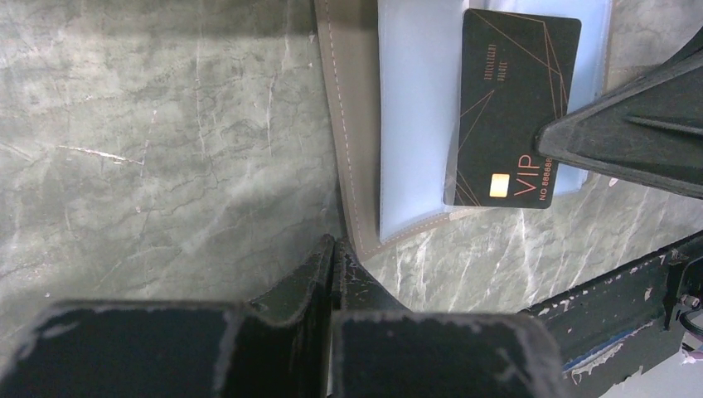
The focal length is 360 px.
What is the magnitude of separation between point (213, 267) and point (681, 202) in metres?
0.352

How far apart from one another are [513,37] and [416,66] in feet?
0.152

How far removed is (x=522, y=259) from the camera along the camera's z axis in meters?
0.214

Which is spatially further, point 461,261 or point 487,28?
point 461,261

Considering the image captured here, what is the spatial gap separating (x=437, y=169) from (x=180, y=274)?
11.5 cm

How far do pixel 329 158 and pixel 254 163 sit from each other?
0.029 meters

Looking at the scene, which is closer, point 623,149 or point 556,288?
point 623,149

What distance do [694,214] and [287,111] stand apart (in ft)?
1.182

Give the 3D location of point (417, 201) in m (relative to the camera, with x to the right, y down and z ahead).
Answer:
(0.031, 0.000, 0.165)

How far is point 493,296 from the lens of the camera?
0.691 ft

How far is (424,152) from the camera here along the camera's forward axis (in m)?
0.159

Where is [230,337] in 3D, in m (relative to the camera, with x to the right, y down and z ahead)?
(-0.011, 0.012, 0.033)

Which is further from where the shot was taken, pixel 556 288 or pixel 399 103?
pixel 556 288

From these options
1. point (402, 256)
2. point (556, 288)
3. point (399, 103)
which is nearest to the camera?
point (399, 103)

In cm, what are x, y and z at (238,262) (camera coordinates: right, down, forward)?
(-4.3, 2.4, 13.8)

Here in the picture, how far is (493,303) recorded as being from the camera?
21.3 cm

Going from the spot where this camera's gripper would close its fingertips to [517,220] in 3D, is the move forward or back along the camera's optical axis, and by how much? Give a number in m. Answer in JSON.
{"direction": "forward", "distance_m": 0.054}

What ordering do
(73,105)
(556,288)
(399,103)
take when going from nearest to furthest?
1. (73,105)
2. (399,103)
3. (556,288)

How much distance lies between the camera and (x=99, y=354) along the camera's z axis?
0.102ft

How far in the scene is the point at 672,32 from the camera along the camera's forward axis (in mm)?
223

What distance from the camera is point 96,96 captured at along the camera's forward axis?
0.106 metres

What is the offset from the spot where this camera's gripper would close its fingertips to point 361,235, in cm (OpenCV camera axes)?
(1.1, -0.2, 1.0)

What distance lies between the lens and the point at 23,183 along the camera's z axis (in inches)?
4.07

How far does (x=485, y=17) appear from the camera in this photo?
0.152m

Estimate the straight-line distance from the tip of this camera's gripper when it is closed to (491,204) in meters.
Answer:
0.079

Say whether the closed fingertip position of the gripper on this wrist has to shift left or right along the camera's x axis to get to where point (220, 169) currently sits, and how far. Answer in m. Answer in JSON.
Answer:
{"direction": "left", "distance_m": 0.040}

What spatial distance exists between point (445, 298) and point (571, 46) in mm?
136
